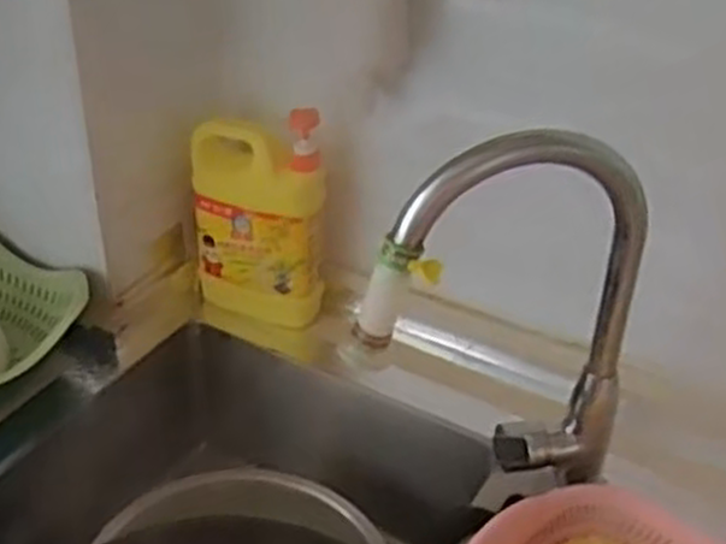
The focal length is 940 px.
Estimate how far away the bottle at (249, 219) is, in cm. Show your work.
Opposite edges: (253, 123), (271, 324)
Real span ≈ 21.6 cm
Span in pixels = √((271 − 253)² + (324 − 123)²) = 202 px
Depth = focal length × real span ÷ span in pixels = 940 × 21.6 ÷ 202 = 100.5 cm
